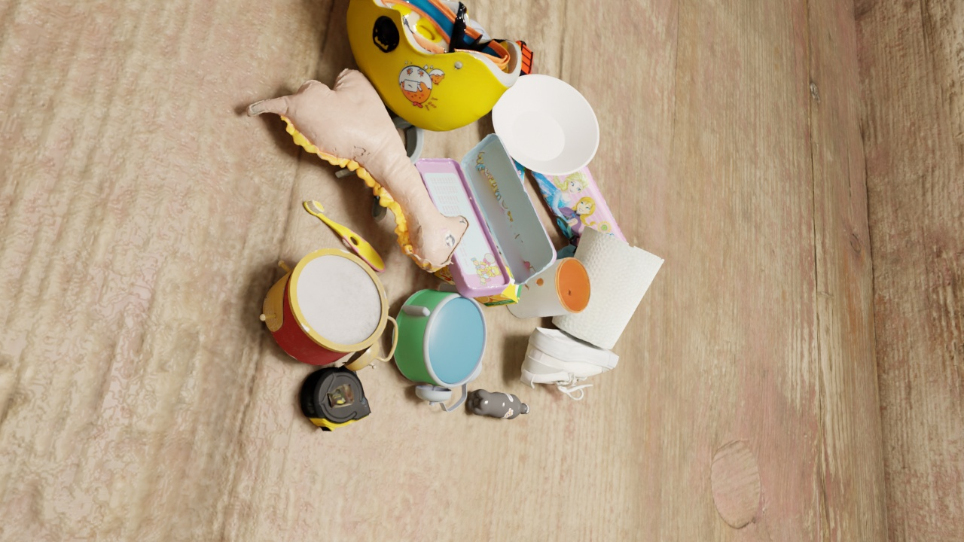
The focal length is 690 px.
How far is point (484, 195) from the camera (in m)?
0.880
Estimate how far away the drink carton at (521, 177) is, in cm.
104.7
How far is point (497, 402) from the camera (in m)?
0.962
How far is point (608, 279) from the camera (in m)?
1.020
